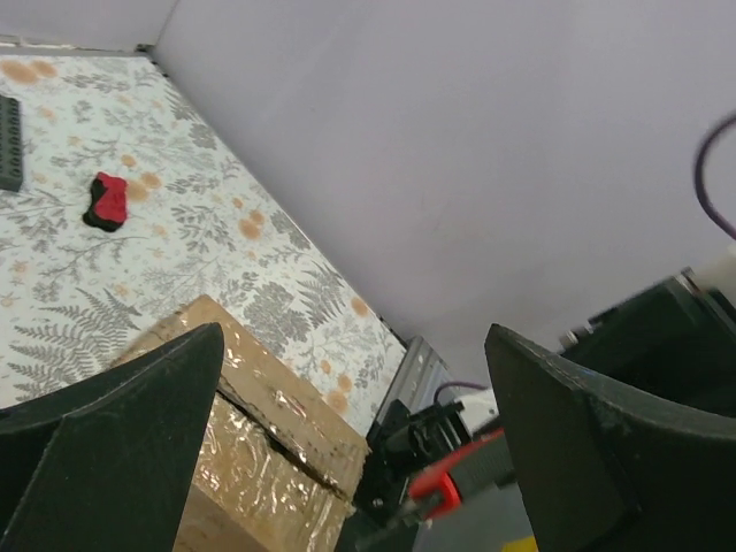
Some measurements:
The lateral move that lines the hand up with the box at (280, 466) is 4.7 cm left.
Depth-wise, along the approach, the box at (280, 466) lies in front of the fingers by 0.6 cm.
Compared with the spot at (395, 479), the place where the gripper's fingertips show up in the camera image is higher.
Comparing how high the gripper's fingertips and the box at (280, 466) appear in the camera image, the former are higher.
